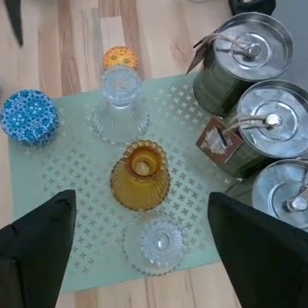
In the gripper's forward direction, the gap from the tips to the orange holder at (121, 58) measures 43 cm.
